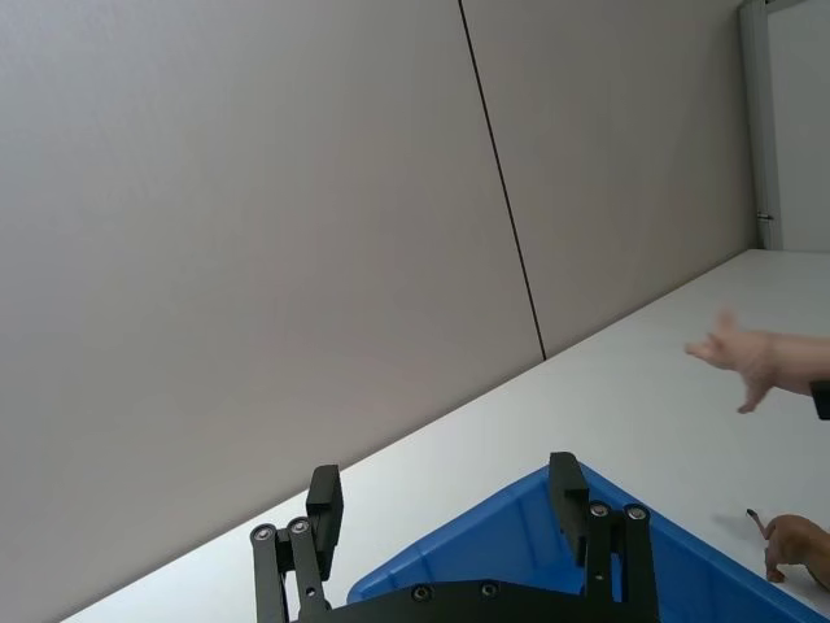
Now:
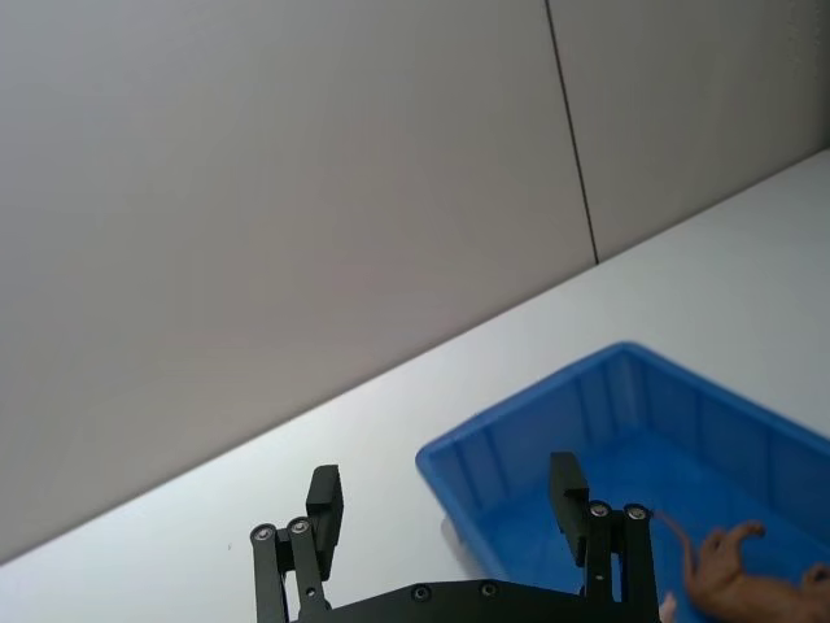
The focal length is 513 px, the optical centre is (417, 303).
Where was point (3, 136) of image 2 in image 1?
out of view
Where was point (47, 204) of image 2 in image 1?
out of view
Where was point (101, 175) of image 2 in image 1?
[26, 277]
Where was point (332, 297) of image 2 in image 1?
[272, 400]
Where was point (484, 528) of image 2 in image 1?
out of view
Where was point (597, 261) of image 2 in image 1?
[542, 357]
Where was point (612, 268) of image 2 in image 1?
[557, 365]
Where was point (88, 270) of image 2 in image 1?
[0, 377]
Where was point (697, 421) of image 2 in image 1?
hidden
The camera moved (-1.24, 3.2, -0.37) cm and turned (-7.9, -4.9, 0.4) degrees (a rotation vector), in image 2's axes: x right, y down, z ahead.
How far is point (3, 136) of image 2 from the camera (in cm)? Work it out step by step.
Match in image 1: out of view, so can't triangulate
Depth by eye ≈ 39.8 cm
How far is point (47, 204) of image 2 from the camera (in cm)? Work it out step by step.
Match in image 1: out of view, so can't triangulate
Depth by eye ≈ 41.9 cm
